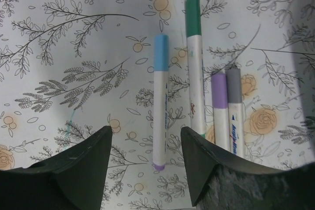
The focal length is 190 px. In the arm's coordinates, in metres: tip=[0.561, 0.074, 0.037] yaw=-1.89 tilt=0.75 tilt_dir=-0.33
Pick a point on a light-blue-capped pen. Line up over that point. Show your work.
Light-blue-capped pen: pixel (160, 100)
Where the gripper would land: (146, 122)
Gap right in the picture ≈ 0.013 m
Gap up in the picture ≈ 0.021 m
Picture right, in the arm's axes = (cos(yaw), sin(yaw)) = (cos(-1.89), sin(-1.89)) = (-0.314, -0.949)
Picture up, in the arm's axes = (-sin(yaw), cos(yaw)) = (0.949, -0.314)
Move = gap right * picture right + gap up * picture up = 0.013 * (-0.314, -0.949) + 0.021 * (0.949, -0.314) = (0.016, -0.019) m
Target = tip + move = (0.561, 0.074) + (0.016, -0.019) = (0.577, 0.055) m
Length of the move = sqrt(0.016^2 + (-0.019)^2) = 0.025 m
Lined up to begin with (within 0.02 m)? 0.025 >= 0.02, so no
